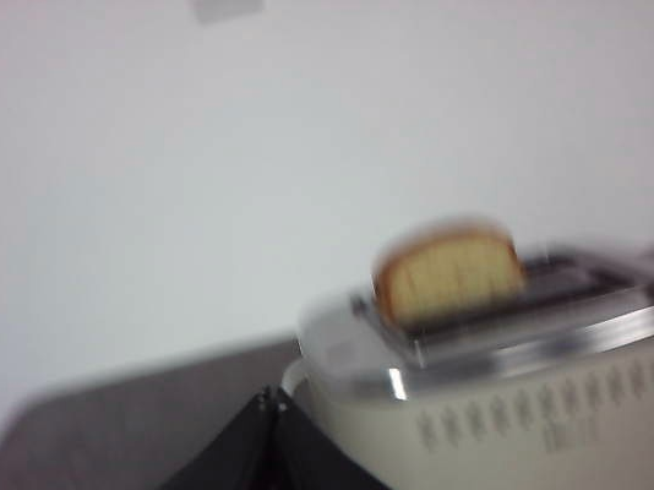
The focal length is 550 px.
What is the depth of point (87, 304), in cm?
78.2
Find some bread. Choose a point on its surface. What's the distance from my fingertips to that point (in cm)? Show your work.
Where the fingertips would meet: pixel (270, 406), depth ≈ 13.3 cm
Bread: pixel (456, 268), depth ≈ 37.6 cm
Forward = object depth - fingertip depth = 37.6 - 13.3 = 24.3 cm
Right of the fingertips ≈ 12.5 cm
Down from the fingertips ≈ -4.4 cm
Straight-line distance = sqrt(forward^2 + right^2 + down^2) = sqrt(24.3^2 + 12.5^2 + (-4.4)^2) = 27.7 cm
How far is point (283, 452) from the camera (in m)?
0.101
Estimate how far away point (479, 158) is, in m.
0.780
